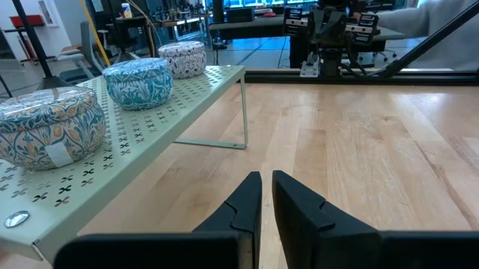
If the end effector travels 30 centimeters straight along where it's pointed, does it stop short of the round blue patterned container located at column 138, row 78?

No

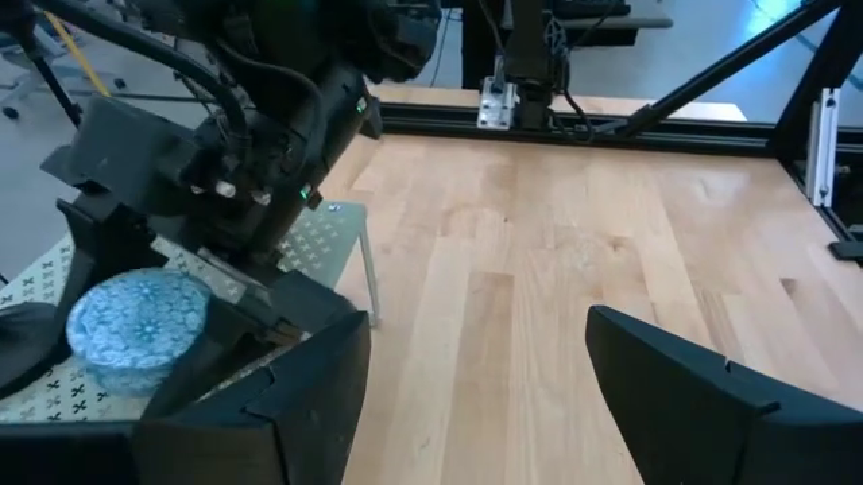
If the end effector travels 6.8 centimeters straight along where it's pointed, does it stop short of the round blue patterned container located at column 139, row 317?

Yes

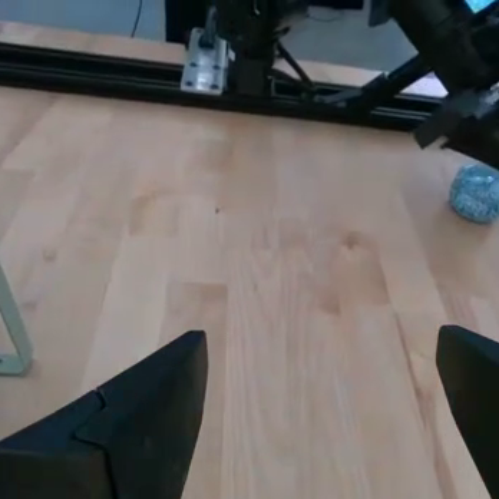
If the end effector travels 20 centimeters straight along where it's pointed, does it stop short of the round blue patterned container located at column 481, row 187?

Yes

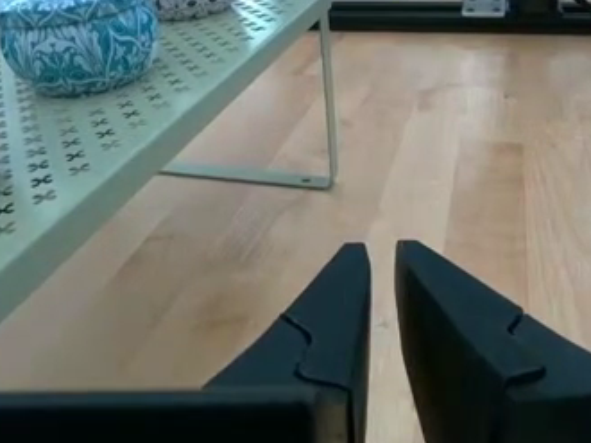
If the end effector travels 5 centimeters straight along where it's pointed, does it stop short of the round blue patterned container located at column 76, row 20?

Yes

